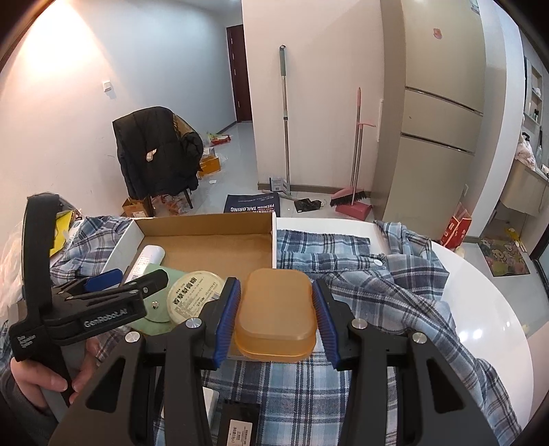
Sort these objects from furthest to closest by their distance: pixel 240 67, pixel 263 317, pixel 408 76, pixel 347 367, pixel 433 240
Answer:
pixel 240 67, pixel 433 240, pixel 408 76, pixel 263 317, pixel 347 367

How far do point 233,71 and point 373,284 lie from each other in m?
4.428

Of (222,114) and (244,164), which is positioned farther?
(222,114)

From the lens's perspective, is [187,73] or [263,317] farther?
[187,73]

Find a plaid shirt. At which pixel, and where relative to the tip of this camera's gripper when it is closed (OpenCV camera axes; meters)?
(360, 274), offset (0.100, 0.017, 0.097)

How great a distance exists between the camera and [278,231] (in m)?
0.318

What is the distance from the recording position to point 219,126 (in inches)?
130.59

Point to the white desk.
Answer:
[480, 309]

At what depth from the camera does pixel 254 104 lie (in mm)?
1333

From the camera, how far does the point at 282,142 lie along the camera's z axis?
1491 millimetres

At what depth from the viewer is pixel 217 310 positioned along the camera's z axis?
8.7 centimetres

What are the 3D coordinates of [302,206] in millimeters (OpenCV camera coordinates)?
(216, -167, 1567)

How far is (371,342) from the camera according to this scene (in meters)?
0.064

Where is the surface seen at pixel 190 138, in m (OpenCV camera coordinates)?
(-0.539, -0.586, 1.206)

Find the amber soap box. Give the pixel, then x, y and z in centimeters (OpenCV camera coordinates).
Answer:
(276, 314), at (0.2, 4.3, 10.1)

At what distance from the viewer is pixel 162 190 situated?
1353 mm

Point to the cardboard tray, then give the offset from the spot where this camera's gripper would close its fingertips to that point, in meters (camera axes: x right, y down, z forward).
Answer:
(206,223), offset (-0.099, -0.045, 0.166)

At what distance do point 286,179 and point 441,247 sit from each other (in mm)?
1492

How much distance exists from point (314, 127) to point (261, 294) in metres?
1.487

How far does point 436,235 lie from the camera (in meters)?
1.144

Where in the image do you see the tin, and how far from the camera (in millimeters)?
(196,295), 187 millimeters

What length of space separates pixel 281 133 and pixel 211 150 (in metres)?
1.010
